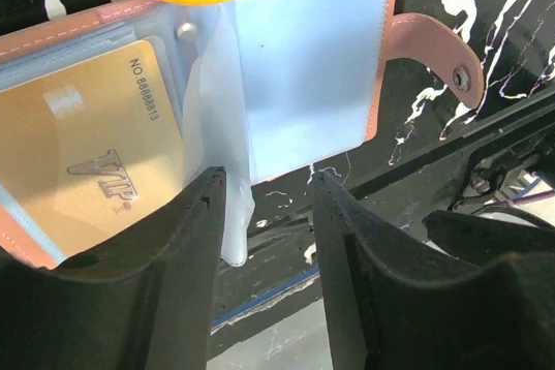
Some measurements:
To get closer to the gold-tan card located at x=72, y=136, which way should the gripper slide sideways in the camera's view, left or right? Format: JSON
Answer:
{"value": "left"}
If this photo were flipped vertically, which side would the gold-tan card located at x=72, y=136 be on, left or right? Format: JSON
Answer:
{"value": "left"}
